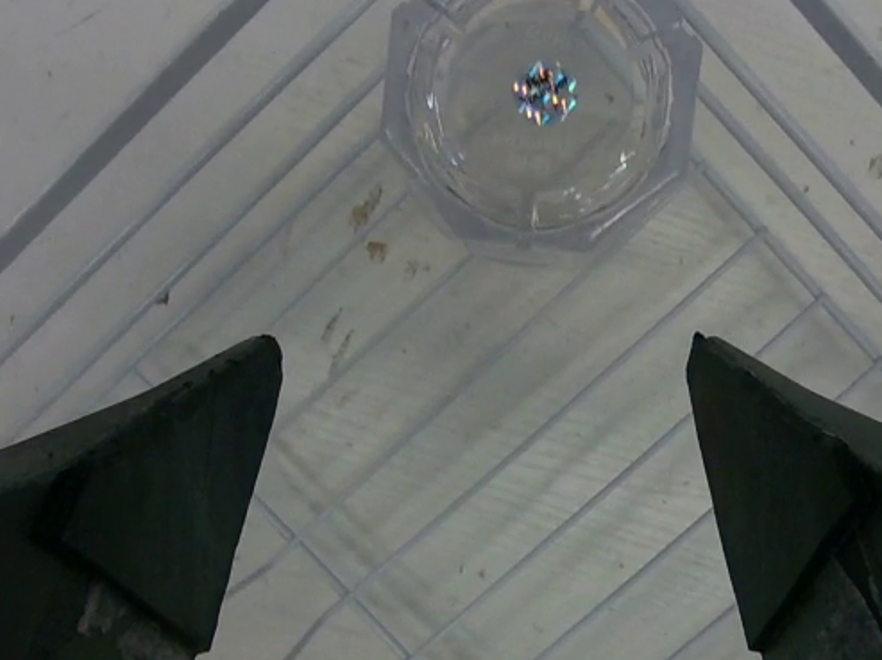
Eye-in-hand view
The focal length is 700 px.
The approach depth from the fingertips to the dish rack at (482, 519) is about 2.5 cm.
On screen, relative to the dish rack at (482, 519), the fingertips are higher.
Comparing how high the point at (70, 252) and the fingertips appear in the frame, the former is higher.
